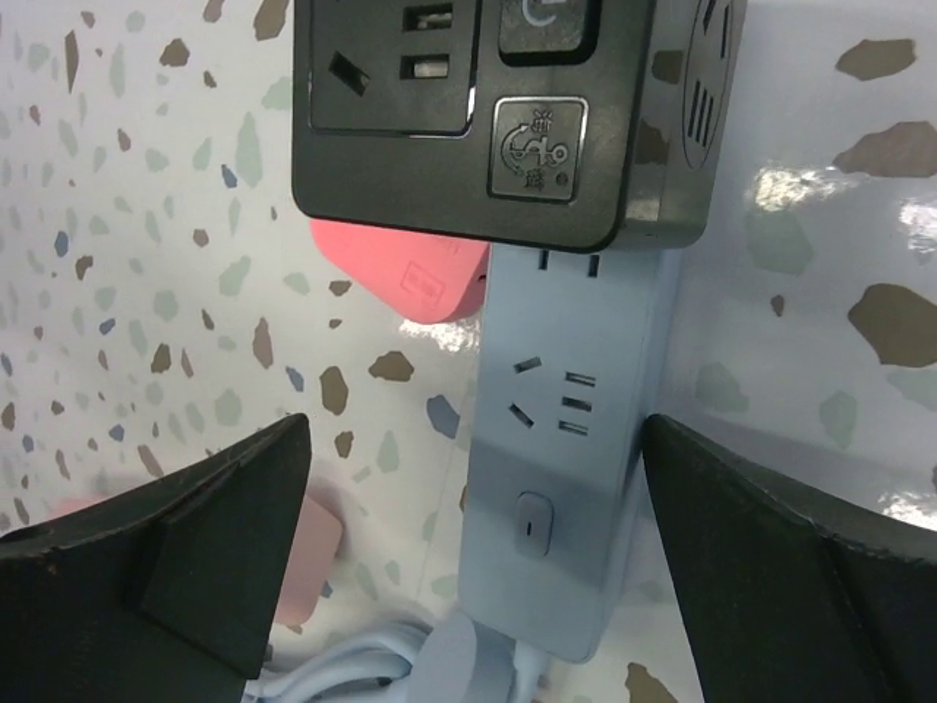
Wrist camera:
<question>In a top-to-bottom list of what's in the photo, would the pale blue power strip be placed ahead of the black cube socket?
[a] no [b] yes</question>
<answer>[a]</answer>
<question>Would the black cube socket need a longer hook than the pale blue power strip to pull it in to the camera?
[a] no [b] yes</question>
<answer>[a]</answer>
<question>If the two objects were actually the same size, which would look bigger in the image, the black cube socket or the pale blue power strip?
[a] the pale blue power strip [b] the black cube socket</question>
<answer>[b]</answer>
